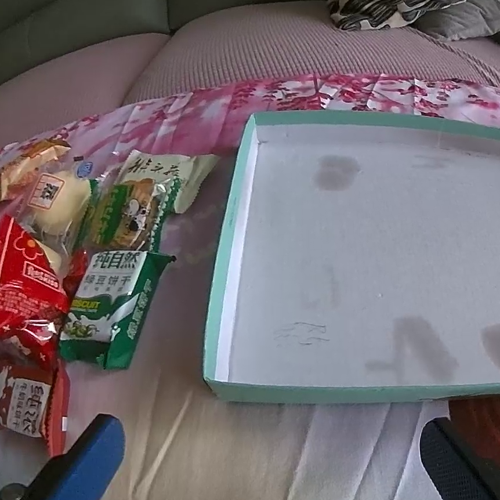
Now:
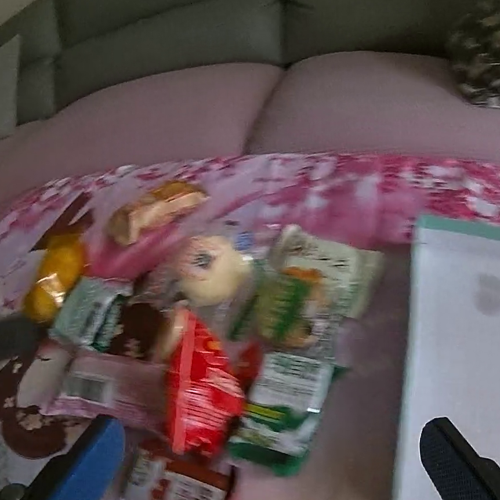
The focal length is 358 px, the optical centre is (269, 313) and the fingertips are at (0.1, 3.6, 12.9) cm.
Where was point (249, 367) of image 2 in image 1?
[77, 268]
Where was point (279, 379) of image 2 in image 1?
[101, 273]
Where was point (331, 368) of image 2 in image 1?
[146, 254]
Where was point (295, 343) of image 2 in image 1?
[121, 241]
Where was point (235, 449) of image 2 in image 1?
[65, 347]
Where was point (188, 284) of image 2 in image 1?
[37, 215]
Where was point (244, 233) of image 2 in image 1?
[86, 163]
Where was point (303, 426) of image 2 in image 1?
[119, 310]
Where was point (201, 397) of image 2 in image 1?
[14, 288]
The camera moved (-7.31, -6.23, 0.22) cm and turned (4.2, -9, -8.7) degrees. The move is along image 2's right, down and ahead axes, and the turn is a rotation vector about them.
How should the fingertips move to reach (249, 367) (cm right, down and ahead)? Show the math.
Match in image 1: (77, 268)
Lens distortion: too large to triangulate
Depth by eye: about 21.8 cm
Right of the camera = (x - centre x) * depth / focal length = (249 - 269) * 21.8 / 358 = -1.2 cm
Down from the camera = (y - centre y) * depth / focal length = (367 - 313) * 21.8 / 358 = 3.3 cm
Offset = (right, down, depth) - fingertips = (-1.2, 3.3, 21.8) - (0.1, 3.6, 12.9) = (-1.3, -0.3, 8.9) cm
Would the fingertips close on that exact spot? no
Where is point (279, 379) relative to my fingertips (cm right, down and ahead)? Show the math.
Match in image 1: (101, 273)
Lens distortion: too large to triangulate
Depth by eye: about 21.3 cm
Right of the camera = (x - centre x) * depth / focal length = (279 - 269) * 21.3 / 358 = 0.6 cm
Down from the camera = (y - centre y) * depth / focal length = (379 - 313) * 21.3 / 358 = 3.9 cm
Offset = (right, down, depth) - fingertips = (0.6, 3.9, 21.3) - (0.1, 3.6, 12.9) = (0.5, 0.3, 8.4) cm
Would the fingertips close on that exact spot? no
